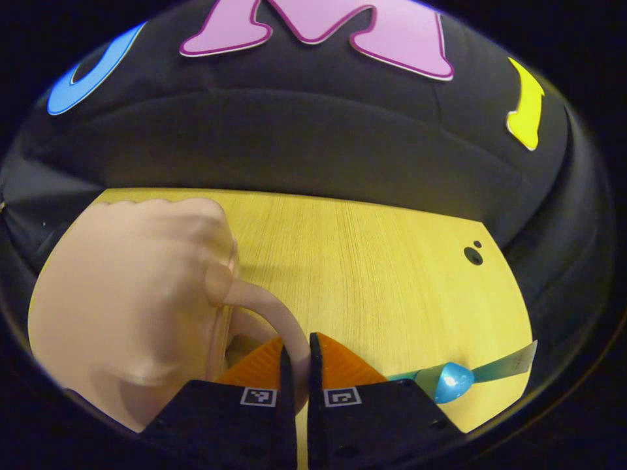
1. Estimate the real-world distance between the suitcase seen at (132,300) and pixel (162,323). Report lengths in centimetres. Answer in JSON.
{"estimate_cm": 2.3}
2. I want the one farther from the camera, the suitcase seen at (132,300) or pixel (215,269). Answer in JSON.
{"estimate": "pixel (215,269)"}
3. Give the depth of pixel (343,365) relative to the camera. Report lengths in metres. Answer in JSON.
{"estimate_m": 0.091}
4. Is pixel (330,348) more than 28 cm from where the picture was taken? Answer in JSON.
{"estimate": false}
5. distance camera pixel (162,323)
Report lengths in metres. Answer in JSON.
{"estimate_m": 0.078}
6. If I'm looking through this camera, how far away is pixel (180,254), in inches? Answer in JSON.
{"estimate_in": 4.4}
